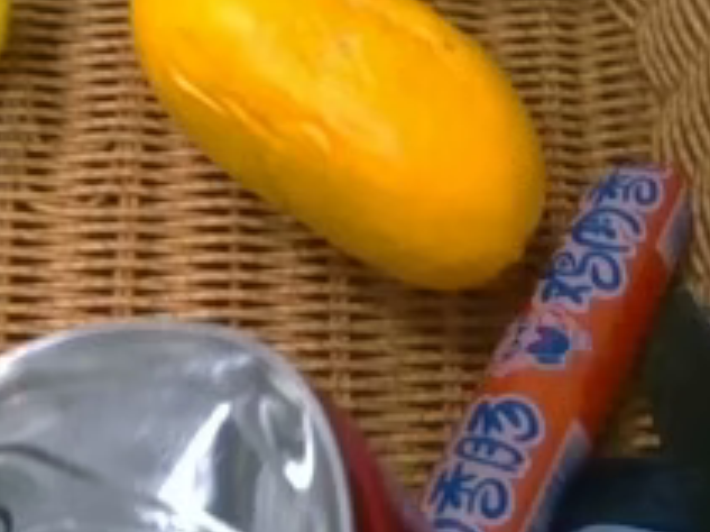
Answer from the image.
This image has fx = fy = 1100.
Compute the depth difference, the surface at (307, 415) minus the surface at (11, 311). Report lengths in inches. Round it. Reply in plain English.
Approximately -6 inches.
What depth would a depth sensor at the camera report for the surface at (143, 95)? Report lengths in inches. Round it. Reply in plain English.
Somewhere near 12 inches.
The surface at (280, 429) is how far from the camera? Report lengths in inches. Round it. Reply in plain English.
4 inches from the camera.
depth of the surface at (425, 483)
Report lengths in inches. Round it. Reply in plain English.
About 11 inches.
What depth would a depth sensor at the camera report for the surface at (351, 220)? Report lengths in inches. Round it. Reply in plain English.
The depth is 10 inches.
